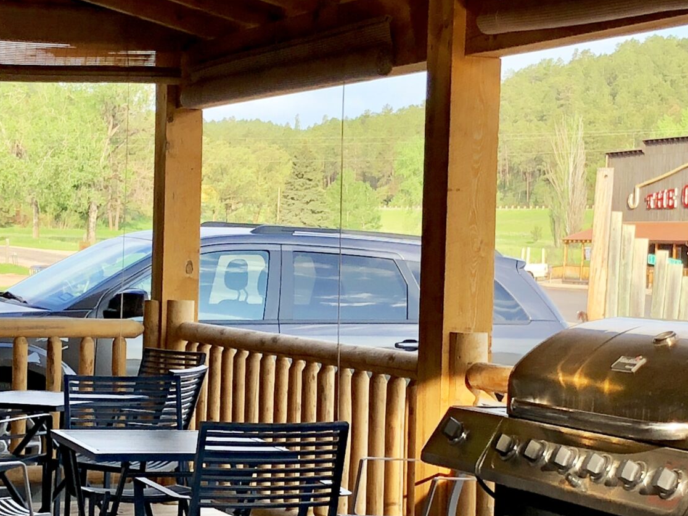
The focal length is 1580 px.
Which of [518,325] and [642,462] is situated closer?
[642,462]

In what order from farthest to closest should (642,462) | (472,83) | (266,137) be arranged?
1. (266,137)
2. (472,83)
3. (642,462)

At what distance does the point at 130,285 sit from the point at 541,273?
2319mm

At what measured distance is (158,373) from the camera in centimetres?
760

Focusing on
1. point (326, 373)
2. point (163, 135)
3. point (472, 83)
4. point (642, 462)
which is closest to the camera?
point (642, 462)

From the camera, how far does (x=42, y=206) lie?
25.6 meters

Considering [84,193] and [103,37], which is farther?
[84,193]

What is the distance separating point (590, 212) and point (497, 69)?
7.92ft

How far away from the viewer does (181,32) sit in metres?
8.28

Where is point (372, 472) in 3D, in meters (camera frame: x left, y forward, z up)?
(-0.12, 6.71, -0.92)

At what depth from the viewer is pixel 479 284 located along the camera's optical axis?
232 inches

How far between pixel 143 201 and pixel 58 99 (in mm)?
2177

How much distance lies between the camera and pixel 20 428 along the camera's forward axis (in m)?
8.52

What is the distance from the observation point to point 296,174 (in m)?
20.0

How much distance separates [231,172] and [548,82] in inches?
404

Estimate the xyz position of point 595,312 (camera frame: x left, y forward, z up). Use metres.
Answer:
(-0.98, 6.25, -0.22)

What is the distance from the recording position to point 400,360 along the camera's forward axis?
636 centimetres

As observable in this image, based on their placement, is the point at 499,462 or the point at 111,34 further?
the point at 111,34

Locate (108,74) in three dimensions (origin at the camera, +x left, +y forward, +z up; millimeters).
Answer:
(1221, 8196, 945)

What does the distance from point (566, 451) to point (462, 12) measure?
245 cm

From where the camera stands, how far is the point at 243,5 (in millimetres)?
7681

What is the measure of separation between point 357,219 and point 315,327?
9176 millimetres

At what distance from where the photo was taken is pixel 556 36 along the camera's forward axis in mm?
5310
